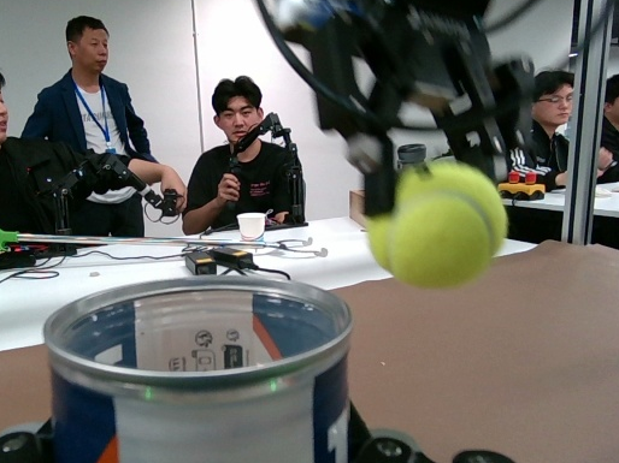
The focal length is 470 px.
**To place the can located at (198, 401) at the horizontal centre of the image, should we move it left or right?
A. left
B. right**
B

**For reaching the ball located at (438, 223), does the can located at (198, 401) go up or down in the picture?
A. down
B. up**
B

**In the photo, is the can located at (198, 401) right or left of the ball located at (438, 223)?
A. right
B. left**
B

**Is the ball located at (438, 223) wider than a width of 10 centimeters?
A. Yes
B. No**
B

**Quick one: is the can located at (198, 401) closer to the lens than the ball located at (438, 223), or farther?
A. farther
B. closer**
B

